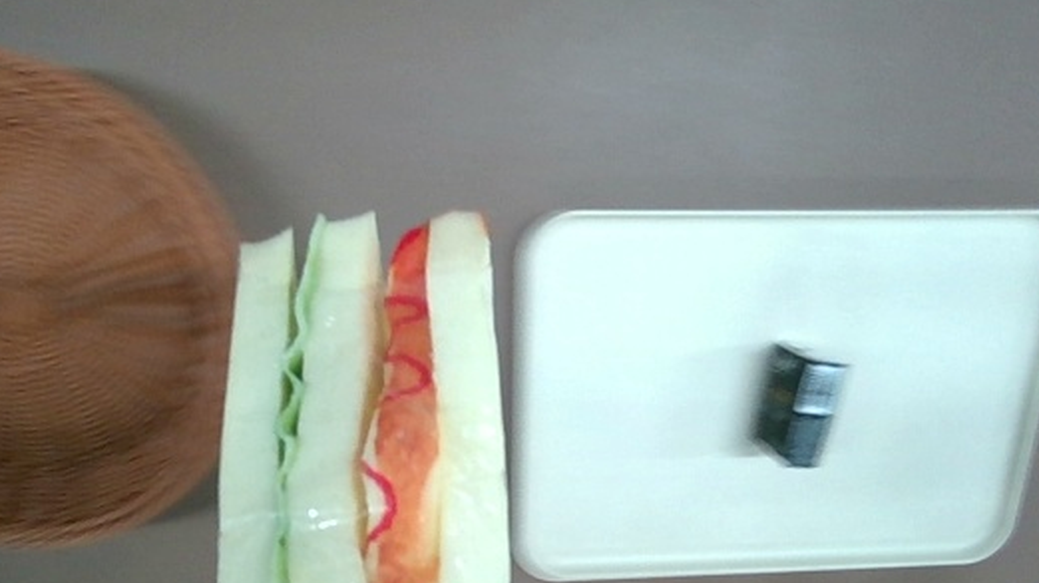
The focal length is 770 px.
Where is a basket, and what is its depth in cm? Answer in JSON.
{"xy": [6, 291], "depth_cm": 48.5}
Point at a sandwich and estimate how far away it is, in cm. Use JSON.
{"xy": [359, 530], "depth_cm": 12.5}
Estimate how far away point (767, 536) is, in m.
0.58
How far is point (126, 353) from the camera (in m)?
0.50
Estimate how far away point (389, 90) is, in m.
0.48
